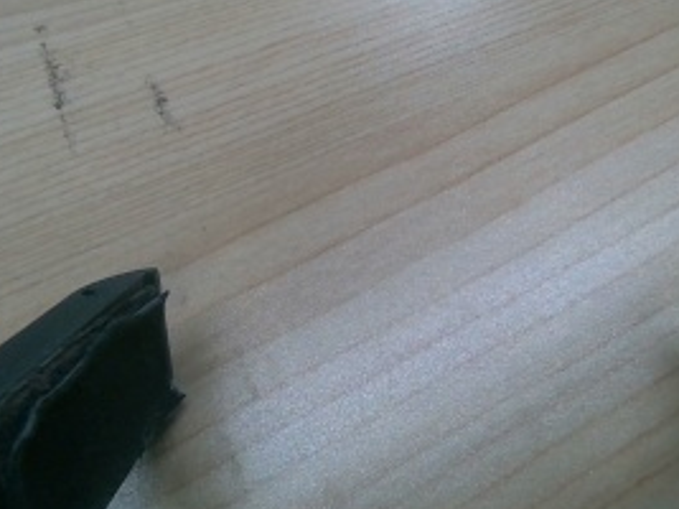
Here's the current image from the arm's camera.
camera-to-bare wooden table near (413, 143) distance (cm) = 12.0
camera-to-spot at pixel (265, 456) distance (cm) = 9.4
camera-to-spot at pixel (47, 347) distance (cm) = 6.5
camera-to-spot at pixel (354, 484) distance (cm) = 9.1
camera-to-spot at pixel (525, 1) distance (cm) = 13.7
